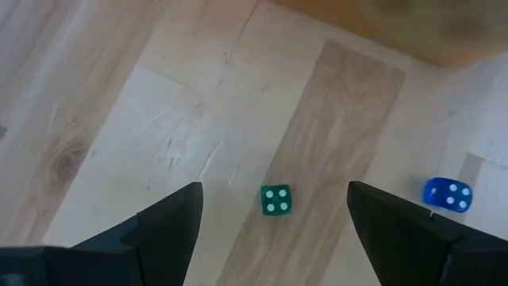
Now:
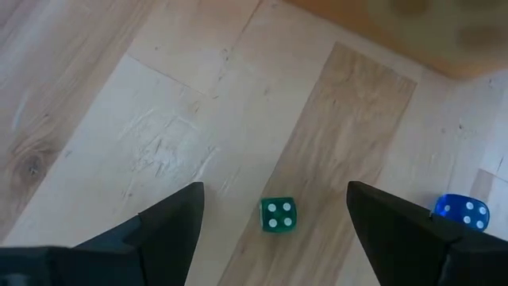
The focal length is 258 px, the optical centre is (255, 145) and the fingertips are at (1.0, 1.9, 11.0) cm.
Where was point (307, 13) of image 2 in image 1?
[299, 14]
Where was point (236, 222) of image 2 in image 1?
[239, 207]
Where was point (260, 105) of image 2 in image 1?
[257, 102]
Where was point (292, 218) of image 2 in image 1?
[287, 202]
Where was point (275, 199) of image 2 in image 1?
[273, 187]
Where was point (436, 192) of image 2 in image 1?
[425, 176]
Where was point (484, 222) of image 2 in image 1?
[467, 202]
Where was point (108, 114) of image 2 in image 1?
[125, 117]
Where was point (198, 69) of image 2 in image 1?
[202, 73]
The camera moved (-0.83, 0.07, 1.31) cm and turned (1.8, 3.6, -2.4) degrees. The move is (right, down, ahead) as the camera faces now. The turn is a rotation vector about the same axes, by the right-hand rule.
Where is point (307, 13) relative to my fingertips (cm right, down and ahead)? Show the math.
Same point in image 1: (299, 14)
Lens distortion: small
Corrected for the turn = (299, 14) rotated by (-1.8, -3.6, 2.4) degrees = (287, 27)
Disparity in x = 287 − 307 = -20 px
Pixels from centre = 287 − 255 = 32 px
Depth = (focal length × move right − pixels from centre × move ahead) / disparity = (258 × (-0.83) − 32 × 1.31) / (-20) = (-214.14 − 41.92) / (-20) = -256.06 / (-20) = 12.8 cm
Right of the camera = (x − centre x) × depth / focal length = (307 − 255) × 12.8 / 258 = 2.6 cm
Down from the camera = (y − centre y) × depth / focal length = (13 − 145) × 12.8 / 258 = -6.5 cm
Offset = (right, down, depth) − fingertips = (2.6, -6.5, 12.8) − (1.0, 1.9, 11.0) = (1.6, -8.4, 1.8) cm
Would closing now pinch that exact spot? no
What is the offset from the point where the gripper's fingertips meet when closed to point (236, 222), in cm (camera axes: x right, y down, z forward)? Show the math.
Same point in image 1: (239, 207)
Lens distortion: small
Corrected for the turn = (239, 207) rotated by (-1.8, -3.6, 2.4) degrees = (220, 215)
Disparity in x = 220 − 236 = -16 px
Pixels from centre = 220 − 255 = -35 px
Depth = (focal length × move right − pixels from centre × move ahead) / disparity = (258 × (-0.83) − (-35) × 1.31) / (-16) = (-214.14 − (-45.85)) / (-16) = -168.29 / (-16) = 10.5 cm
Right of the camera = (x − centre x) × depth / focal length = (236 − 255) × 10.5 / 258 = -0.8 cm
Down from the camera = (y − centre y) × depth / focal length = (222 − 145) × 10.5 / 258 = 3.1 cm
Offset = (right, down, depth) − fingertips = (-0.8, 3.1, 10.5) − (1.0, 1.9, 11.0) = (-1.8, 1.2, -0.5) cm
Would closing now pinch that exact spot? yes
